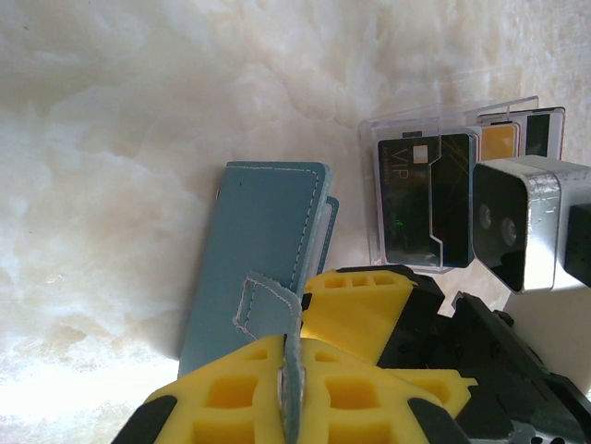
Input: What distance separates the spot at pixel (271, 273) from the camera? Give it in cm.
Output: about 12.3 cm
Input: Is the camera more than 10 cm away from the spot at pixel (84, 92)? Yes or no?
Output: yes
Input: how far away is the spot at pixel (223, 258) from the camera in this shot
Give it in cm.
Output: about 15.5 cm
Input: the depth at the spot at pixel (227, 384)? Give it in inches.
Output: about 2.8 in
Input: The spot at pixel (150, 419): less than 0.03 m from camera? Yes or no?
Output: no
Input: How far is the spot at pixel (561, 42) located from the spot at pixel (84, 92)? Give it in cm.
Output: about 52.7 cm
